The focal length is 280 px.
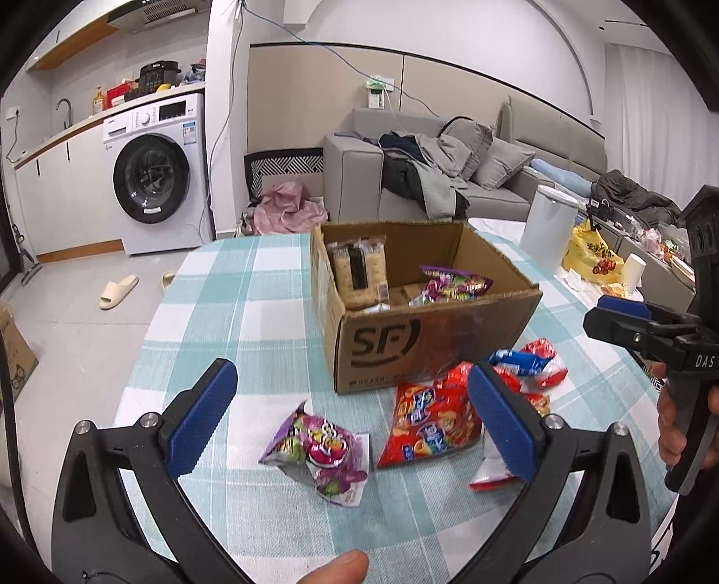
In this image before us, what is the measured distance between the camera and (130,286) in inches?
44.43

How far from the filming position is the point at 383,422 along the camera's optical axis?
0.25 metres

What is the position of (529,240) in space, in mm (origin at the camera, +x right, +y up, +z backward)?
(554, 131, -735)

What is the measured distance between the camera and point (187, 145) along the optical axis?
44.36 inches

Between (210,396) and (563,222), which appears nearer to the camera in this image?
(210,396)

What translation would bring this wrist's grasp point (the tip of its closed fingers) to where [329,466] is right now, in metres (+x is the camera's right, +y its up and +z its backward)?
(-0.015, -0.091, -0.026)

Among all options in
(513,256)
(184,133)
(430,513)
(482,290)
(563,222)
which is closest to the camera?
(430,513)

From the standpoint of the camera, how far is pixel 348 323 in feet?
0.69

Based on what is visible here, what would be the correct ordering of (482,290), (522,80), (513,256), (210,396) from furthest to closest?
(522,80), (513,256), (482,290), (210,396)

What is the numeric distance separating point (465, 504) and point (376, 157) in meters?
1.25

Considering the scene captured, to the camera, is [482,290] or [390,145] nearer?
[482,290]

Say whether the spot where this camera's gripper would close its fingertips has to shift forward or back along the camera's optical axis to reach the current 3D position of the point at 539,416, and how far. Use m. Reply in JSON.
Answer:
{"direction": "back", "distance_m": 0.067}

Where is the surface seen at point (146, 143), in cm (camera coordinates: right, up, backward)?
(-110.6, 74.1, -103.4)

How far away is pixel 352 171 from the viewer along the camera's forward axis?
46.42 inches

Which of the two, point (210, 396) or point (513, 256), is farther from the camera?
point (513, 256)

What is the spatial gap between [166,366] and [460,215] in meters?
1.48

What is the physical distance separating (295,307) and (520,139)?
9.342 ft

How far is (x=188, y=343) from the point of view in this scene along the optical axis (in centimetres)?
30.4

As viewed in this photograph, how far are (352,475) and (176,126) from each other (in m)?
1.59

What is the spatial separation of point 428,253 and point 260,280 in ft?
0.87

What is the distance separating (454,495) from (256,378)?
23.5cm

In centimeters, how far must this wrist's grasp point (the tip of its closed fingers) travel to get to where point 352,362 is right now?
11.5

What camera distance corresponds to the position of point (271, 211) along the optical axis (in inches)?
69.85

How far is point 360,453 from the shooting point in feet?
0.68

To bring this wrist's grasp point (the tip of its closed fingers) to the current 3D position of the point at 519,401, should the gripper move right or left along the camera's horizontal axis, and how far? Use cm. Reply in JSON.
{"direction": "right", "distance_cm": 5.6}

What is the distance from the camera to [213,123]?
113.4 cm

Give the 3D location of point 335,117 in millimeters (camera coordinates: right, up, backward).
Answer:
(-133, 1231, -1814)
